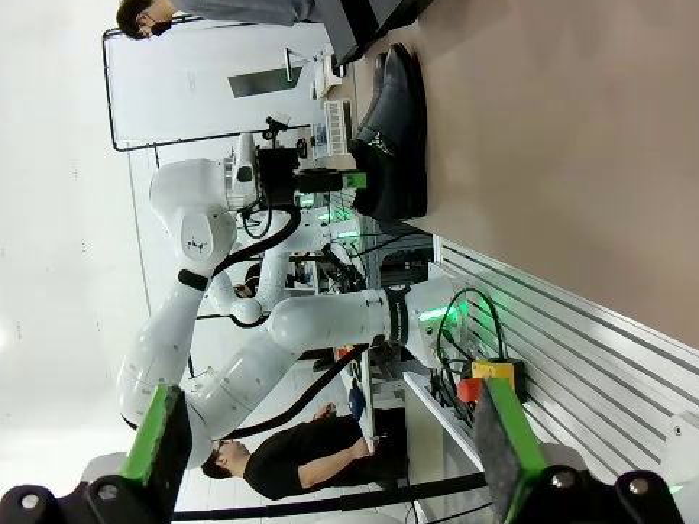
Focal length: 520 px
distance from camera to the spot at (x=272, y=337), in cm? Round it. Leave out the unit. 100
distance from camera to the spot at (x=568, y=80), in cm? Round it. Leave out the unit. 38
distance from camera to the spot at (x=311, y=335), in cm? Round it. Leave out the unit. 101
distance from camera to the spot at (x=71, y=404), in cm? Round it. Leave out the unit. 456
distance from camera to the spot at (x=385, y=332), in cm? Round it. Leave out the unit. 107
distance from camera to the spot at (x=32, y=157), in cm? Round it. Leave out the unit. 439
